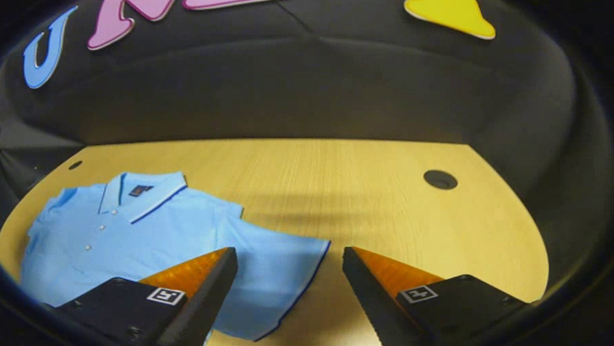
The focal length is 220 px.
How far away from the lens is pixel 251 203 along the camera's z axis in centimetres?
29.8

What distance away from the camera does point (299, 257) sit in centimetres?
21.7

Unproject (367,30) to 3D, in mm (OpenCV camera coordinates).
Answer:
(104, -255, 268)

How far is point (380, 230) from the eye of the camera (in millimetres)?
252

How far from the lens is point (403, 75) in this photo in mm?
330

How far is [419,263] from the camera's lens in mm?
202

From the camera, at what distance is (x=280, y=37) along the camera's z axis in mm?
283

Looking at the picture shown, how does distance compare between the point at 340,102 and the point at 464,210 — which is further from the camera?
the point at 340,102

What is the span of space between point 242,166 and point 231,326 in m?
0.30

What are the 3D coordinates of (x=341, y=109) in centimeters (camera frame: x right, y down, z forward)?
(6.8, -13.8, 40.2)

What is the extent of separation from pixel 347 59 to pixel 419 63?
0.14 meters

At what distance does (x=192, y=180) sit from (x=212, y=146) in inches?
5.57

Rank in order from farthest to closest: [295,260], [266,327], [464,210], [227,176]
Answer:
[227,176] → [464,210] → [295,260] → [266,327]

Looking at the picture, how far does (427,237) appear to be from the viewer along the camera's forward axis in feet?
0.77

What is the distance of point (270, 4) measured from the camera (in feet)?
0.78

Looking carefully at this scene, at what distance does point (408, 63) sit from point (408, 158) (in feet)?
0.68

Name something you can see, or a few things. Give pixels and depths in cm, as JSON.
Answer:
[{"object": "wooden table", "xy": [327, 187], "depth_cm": 33.0}, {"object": "light blue shirt", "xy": [136, 235], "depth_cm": 21.7}]

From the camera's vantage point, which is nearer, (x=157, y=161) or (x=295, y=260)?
(x=295, y=260)
